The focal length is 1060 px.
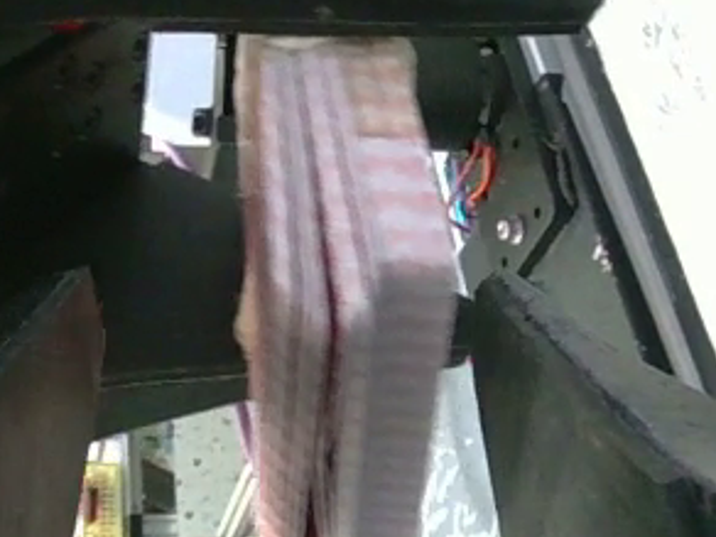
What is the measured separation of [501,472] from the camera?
13.1cm

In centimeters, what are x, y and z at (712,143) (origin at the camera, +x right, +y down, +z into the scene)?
(12.3, -4.5, 37.6)

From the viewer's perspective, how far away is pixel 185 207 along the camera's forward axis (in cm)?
17.2

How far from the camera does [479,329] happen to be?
0.14 m

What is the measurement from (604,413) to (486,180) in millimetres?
443

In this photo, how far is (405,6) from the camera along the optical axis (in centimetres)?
12.9

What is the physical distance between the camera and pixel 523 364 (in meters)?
0.12

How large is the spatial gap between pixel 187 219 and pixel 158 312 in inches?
0.70

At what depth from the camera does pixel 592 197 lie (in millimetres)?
452

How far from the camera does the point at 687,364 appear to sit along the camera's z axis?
1.292 feet

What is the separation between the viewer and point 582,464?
0.10 metres

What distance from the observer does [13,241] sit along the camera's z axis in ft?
0.51

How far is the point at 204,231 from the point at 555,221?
1.058ft

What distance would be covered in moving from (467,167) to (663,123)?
0.16 metres

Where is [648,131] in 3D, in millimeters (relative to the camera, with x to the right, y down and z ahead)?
(112, -54, 414)

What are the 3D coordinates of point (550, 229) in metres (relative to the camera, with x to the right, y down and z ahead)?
(0.084, -0.019, 0.476)
